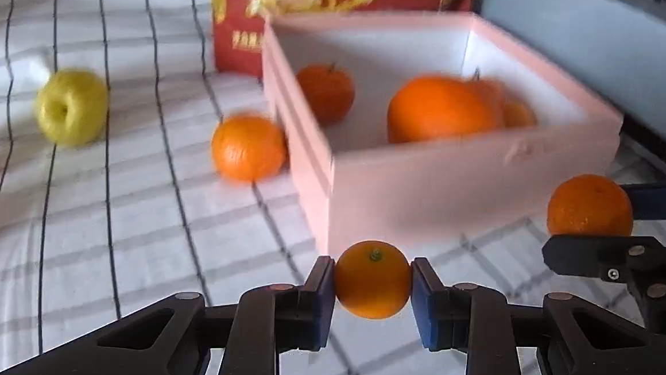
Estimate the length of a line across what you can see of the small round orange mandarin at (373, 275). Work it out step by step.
True size ≈ 2.5 cm
Edge pixels: (373, 240), (373, 319)
Size in pixels = 319 − 240 = 79 px
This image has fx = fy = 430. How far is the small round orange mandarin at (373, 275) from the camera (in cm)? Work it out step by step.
Distance from the camera = focal length × true size / size in pixels = 430 × 2.5 / 79 = 13.6 cm
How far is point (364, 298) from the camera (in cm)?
13.0
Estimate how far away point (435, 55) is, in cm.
39.2
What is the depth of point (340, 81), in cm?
31.2
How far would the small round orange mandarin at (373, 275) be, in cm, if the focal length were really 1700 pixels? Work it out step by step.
Distance from the camera = focal length × true size / size in pixels = 1700 × 2.5 / 79 = 53.8 cm
